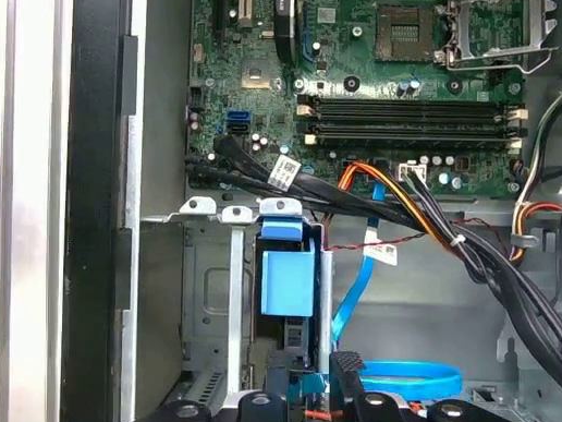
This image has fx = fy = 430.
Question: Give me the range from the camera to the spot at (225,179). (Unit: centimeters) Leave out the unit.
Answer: 26.9

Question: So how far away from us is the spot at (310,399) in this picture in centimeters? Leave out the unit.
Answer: 18.0

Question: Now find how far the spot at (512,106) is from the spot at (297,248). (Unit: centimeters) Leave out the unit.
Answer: 21.5

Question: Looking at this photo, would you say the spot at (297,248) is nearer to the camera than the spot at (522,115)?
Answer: Yes.

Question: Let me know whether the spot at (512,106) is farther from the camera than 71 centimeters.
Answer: No.

